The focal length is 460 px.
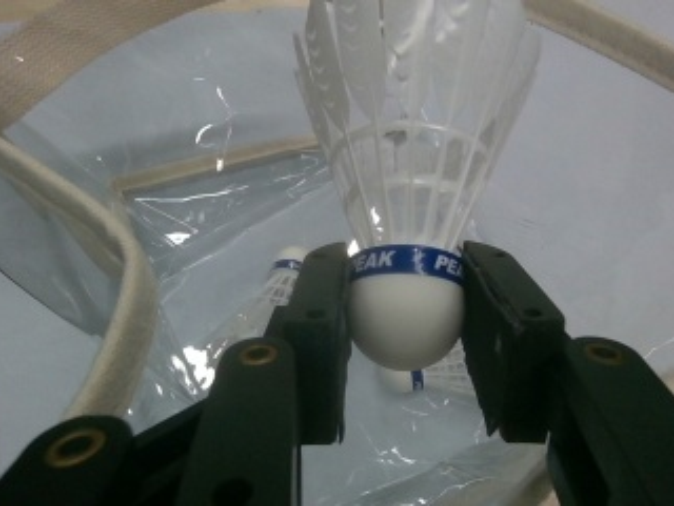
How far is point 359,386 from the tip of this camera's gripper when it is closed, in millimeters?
173

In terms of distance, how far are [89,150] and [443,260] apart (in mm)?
273

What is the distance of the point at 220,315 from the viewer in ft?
0.90

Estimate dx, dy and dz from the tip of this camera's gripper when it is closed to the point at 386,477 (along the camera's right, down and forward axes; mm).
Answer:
(13, 119, 144)

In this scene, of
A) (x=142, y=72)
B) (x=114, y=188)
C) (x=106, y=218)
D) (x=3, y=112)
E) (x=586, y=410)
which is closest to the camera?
(x=586, y=410)

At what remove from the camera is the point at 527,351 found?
73mm

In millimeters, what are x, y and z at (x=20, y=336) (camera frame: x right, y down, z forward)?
(-172, 45, 256)

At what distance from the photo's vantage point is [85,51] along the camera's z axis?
0.21m

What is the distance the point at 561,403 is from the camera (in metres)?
0.07

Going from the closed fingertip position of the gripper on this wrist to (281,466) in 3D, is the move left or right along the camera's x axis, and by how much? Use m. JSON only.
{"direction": "left", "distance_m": 0.022}

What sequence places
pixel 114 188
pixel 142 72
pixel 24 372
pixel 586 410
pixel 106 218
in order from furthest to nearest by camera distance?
pixel 142 72 → pixel 114 188 → pixel 24 372 → pixel 106 218 → pixel 586 410

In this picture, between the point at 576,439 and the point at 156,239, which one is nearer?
the point at 576,439

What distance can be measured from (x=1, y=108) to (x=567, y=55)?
0.42 meters

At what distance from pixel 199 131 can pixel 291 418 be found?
0.28 m

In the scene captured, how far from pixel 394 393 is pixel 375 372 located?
0.02 m

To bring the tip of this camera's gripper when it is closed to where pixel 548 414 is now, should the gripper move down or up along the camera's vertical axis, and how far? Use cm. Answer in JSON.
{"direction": "down", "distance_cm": 2.0}

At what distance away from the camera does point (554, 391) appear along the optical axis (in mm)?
73

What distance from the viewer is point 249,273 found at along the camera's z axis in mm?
287

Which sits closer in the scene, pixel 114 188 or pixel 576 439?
pixel 576 439

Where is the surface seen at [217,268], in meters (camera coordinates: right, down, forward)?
(-0.073, 0.010, 0.285)

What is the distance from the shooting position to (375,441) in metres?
0.26

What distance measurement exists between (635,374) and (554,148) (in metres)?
0.34

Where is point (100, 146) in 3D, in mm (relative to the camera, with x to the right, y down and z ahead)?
(-149, -67, 295)

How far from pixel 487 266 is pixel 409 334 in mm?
21

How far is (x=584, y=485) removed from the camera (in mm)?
64

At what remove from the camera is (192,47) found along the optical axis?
0.33 m
